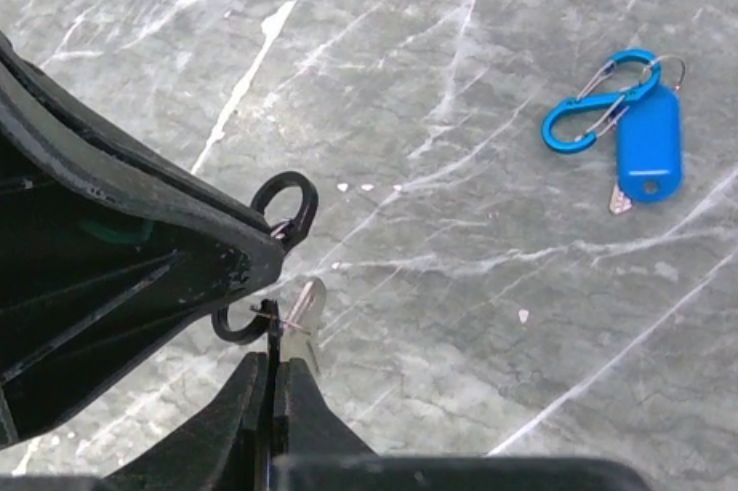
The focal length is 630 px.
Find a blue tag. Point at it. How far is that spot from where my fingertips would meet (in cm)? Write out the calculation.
Where the fingertips would meet: at (288, 362), depth ≈ 14.9 cm
Blue tag: at (650, 175), depth ≈ 23.9 cm
Forward = object depth − fingertip depth = 23.9 − 14.9 = 9.0 cm
Right of the fingertips ≈ 13.7 cm
Down from the fingertips ≈ -6.1 cm
Distance = √(forward² + right² + down²) = √(9.0² + 13.7² + (-6.1)²) = 17.5 cm
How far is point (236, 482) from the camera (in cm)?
7.8
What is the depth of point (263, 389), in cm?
11.7
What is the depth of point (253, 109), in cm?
29.6
